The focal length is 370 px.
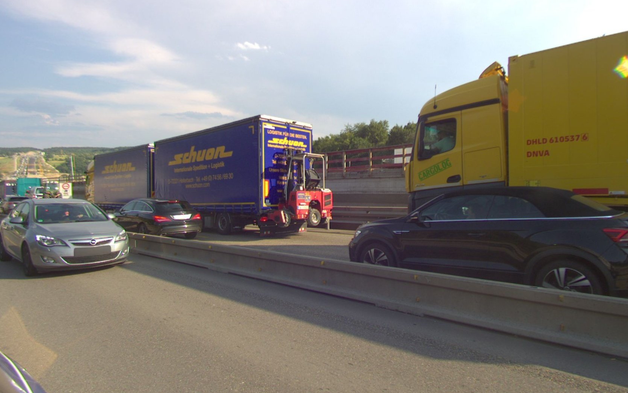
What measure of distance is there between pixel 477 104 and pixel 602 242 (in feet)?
13.4

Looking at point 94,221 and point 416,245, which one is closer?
point 416,245

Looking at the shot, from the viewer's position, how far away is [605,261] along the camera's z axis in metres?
4.18

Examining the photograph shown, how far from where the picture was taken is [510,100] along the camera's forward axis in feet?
23.3

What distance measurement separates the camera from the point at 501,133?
7.24m

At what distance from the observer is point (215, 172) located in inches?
559

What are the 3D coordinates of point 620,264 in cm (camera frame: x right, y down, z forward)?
(336, 72, 408)

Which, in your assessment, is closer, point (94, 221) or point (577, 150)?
point (577, 150)

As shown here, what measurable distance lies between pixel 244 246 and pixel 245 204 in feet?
7.12

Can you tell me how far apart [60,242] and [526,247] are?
27.2 ft

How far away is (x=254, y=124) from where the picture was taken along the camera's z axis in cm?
1264

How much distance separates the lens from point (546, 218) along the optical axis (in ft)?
14.5

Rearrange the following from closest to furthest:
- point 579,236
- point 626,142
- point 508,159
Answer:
point 579,236 → point 626,142 → point 508,159

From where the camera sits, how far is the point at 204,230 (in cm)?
1218

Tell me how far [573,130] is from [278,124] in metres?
8.81

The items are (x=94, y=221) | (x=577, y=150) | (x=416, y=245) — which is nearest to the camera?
(x=416, y=245)

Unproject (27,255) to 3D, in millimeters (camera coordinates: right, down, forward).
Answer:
(-5604, 1118, 7416)

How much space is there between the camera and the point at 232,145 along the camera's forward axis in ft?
44.4

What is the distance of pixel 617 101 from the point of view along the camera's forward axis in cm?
601

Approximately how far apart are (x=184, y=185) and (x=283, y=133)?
5.56m

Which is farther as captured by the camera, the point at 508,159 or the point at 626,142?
the point at 508,159

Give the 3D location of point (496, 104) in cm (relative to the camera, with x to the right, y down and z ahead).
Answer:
(359, -176, 730)

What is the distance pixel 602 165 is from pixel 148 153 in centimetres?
1762
